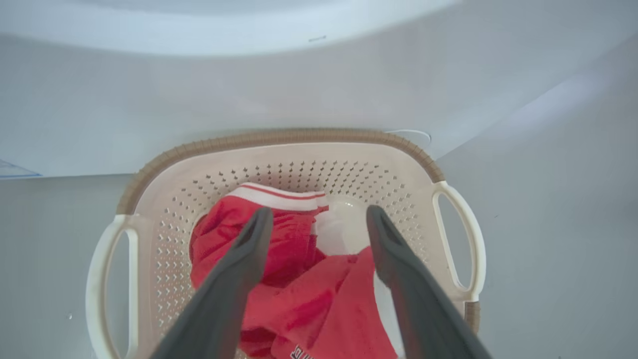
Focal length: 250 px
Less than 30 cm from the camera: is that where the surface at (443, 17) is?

Yes

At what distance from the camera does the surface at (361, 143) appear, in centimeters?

I'd estimate 23.9 cm.

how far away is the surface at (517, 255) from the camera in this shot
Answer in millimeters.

It's roughly 403 mm from the lens.

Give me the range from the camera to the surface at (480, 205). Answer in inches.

Depth: 16.4 in.

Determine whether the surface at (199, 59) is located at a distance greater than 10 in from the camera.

No

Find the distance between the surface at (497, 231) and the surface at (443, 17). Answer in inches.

The distance is about 16.0 in.

